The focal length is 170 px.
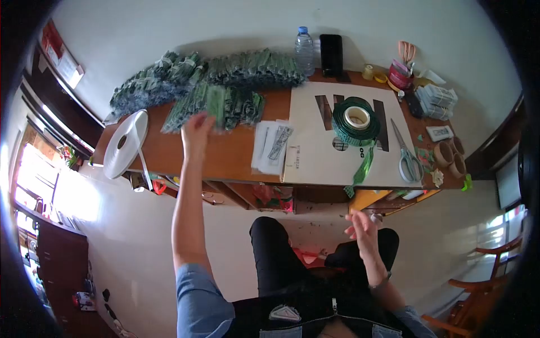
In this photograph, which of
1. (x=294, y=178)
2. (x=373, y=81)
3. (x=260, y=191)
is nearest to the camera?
(x=294, y=178)

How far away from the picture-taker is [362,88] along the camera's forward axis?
511 millimetres

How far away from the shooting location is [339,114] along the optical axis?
440mm

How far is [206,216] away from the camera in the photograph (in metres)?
1.00

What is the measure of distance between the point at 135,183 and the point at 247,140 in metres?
1.11

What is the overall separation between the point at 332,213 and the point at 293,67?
940 millimetres

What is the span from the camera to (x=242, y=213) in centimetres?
115.5

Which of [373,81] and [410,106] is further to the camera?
[373,81]

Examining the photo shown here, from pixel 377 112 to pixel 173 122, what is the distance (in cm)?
69.1

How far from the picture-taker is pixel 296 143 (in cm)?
45.8

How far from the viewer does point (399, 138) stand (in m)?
0.41

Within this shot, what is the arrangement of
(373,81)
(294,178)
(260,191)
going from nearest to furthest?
(294,178), (373,81), (260,191)

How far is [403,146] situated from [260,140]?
16.97 inches

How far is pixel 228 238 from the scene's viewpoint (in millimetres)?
983

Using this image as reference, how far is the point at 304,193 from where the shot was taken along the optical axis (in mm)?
1102

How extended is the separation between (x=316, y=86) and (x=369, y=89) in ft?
0.67

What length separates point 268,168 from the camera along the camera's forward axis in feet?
1.46

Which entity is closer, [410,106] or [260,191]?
[410,106]

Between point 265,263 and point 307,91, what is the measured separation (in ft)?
1.97

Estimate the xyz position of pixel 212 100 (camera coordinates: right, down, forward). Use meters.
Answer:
(-0.147, -0.168, 0.408)

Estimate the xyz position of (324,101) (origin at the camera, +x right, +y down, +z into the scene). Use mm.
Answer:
(176, -204, 509)

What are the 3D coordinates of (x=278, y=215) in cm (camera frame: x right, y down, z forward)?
(6.1, 33.2, 111.4)
